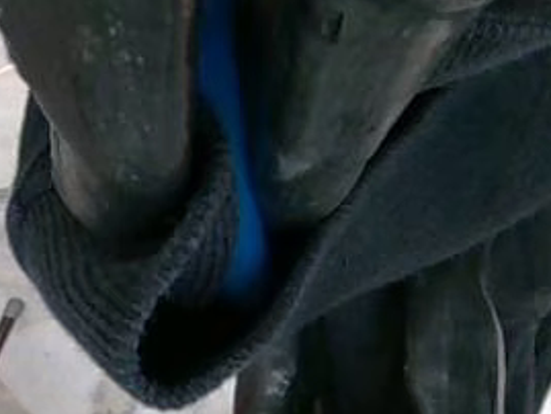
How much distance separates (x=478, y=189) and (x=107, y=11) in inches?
3.52

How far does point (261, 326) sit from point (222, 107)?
2.4cm

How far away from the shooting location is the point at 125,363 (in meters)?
0.073

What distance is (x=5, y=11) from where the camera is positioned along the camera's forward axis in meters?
0.063

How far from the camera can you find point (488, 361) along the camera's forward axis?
0.175m

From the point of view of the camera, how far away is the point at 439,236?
135mm

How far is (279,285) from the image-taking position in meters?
0.084

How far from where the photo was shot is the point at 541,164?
0.150 metres

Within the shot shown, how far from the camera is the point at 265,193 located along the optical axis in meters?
0.078

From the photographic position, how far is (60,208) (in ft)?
0.246

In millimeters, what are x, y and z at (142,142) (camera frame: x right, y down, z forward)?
(-10, -5, 63)

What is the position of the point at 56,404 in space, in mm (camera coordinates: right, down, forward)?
(-341, 307, 1216)

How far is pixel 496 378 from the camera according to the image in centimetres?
17.6

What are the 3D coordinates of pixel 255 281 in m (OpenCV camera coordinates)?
(-0.002, 0.008, 0.082)
